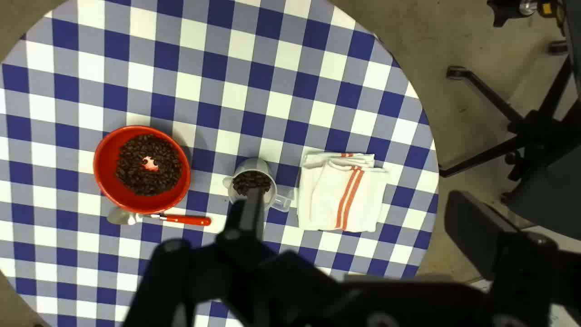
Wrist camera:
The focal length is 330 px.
Does the spot at (x=424, y=300) appear closer to the camera than the folded white dish towel near (x=343, y=195) in this picture?
Options: Yes | No

Yes

At what distance from the camera does the red-handled spoon near (x=181, y=219) appear?
Options: 56.3 inches | 25.9 inches

25.9 inches

Which one is closer up, the spot at (x=64, y=249) or the spot at (x=199, y=283)?
Options: the spot at (x=64, y=249) | the spot at (x=199, y=283)

the spot at (x=199, y=283)

How far into the scene is the spot at (x=111, y=50), counting from the camera?
Options: 5.1 inches | 10.6 inches | 21.7 inches

21.7 inches

Less than 11 inches between the lens and the spot at (x=254, y=179)?
Options: Yes | No

No

Distance of the spot at (x=314, y=21) from the lens?
Options: 21.9 inches | 15.5 inches | 43.3 inches | 30.8 inches

21.9 inches

So how far away from us is the spot at (x=450, y=299) in this picture?
Options: 1.8 inches | 3.5 inches

3.5 inches

